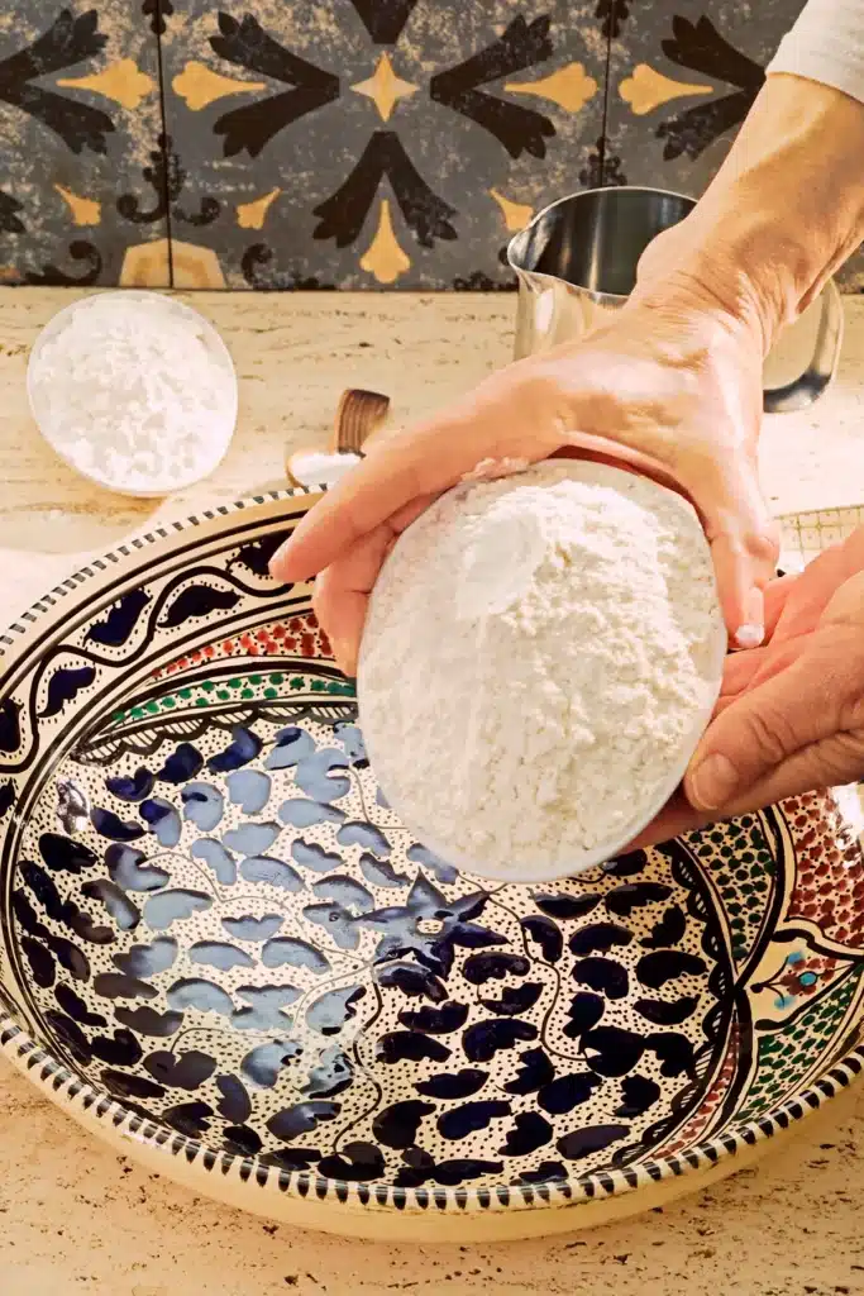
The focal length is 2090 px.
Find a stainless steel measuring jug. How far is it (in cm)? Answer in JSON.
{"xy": [604, 279], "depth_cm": 85.5}
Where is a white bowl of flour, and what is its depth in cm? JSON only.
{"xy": [540, 665], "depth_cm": 60.4}
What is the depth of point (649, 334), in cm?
68.8
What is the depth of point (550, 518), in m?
0.621
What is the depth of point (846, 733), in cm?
60.5
